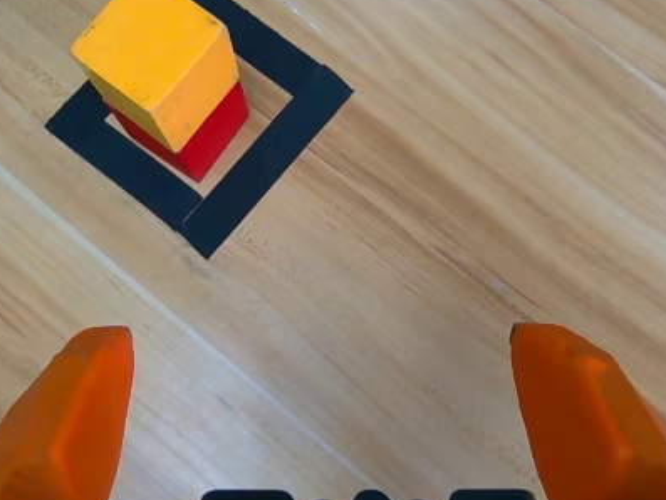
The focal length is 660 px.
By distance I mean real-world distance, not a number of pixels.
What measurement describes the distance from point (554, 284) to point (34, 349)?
23.0cm

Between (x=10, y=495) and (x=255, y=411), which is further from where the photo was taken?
(x=255, y=411)

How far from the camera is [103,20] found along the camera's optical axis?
8.97 inches

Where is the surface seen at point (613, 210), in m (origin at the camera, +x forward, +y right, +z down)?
(0.296, 0.122, -0.017)

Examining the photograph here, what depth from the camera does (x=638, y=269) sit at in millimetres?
290

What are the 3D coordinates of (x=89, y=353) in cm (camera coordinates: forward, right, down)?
(11.9, -4.5, 1.9)

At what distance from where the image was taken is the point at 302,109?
30.7 centimetres

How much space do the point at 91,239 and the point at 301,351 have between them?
0.11 m

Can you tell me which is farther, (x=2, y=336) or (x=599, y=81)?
(x=599, y=81)

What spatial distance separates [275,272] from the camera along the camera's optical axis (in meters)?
0.29

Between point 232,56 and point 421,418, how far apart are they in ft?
0.54

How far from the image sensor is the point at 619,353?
0.927ft

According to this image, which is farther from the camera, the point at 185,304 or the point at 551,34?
the point at 551,34

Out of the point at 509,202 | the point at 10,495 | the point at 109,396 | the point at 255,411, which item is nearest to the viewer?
the point at 10,495

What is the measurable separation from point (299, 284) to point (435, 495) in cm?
10.7

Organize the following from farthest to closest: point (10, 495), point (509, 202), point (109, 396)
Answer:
point (509, 202), point (109, 396), point (10, 495)

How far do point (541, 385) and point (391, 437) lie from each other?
0.507 ft

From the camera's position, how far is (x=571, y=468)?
116 mm

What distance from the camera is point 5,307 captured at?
28.6 centimetres

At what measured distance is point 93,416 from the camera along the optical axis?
0.11 m

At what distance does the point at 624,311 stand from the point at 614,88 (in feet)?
0.33

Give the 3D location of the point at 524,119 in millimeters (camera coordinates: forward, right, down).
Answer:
(305, 85, -57)

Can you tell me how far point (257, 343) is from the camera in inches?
11.15
